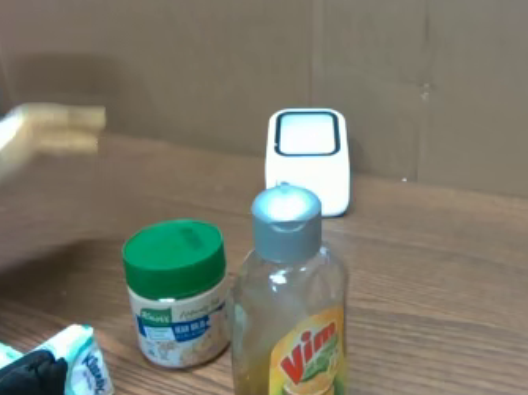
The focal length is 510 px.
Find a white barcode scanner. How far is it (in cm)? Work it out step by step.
Position in the image: (306, 134)
Edges: (267, 162), (349, 162)
Span in the image = 349 - 267 = 82 px
Physical span: about 8.8 cm
Depth = focal length * physical span / span in the image = 510 * 8.8 / 82 = 54.7 cm
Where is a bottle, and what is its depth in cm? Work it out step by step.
Position in the image: (289, 291)
Edges: (232, 331), (344, 331)
Span in the image = 344 - 232 = 112 px
Physical span: about 5.4 cm
Depth = focal length * physical span / span in the image = 510 * 5.4 / 112 = 24.6 cm
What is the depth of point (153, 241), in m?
0.34
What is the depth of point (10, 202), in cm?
59.5
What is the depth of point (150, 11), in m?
0.73
